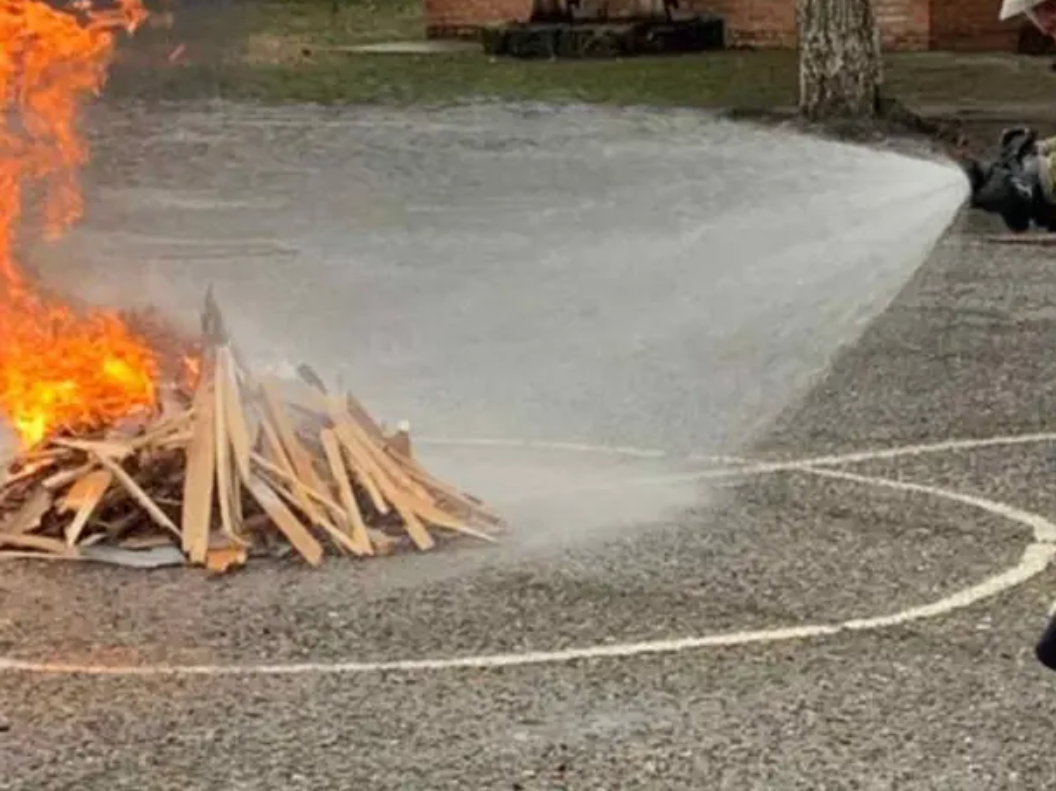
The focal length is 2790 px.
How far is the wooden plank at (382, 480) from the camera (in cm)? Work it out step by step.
Edge pixels: (338, 421), (426, 550)
True size: about 42.9 cm
Size in the image = sqrt((426 - 338)^2 + (550 - 421)^2) = 156 px
Distance = focal length * true size / size in the image = 2790 * 42.9 / 156 = 767.2 cm
